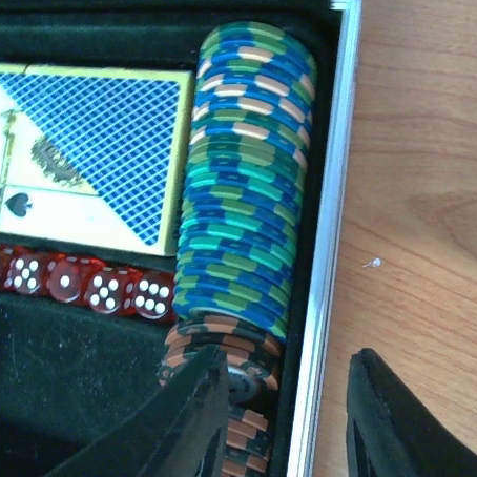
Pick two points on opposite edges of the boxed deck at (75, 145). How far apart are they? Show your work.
True size ≈ 6.4 cm
Endpoints: (62, 240), (86, 67)
Size in the image = sqrt((86 - 62)^2 + (240 - 67)^2) = 175 px
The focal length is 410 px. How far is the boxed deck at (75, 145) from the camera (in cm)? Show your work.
Distance from the camera = focal length * true size / size in the image = 410 * 6.4 / 175 = 15.0 cm
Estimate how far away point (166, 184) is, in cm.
14.2
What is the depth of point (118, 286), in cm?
15.1
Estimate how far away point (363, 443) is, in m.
0.08
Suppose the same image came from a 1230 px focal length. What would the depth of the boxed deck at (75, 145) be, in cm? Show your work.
Distance from the camera = focal length * true size / size in the image = 1230 * 6.4 / 175 = 45.0 cm
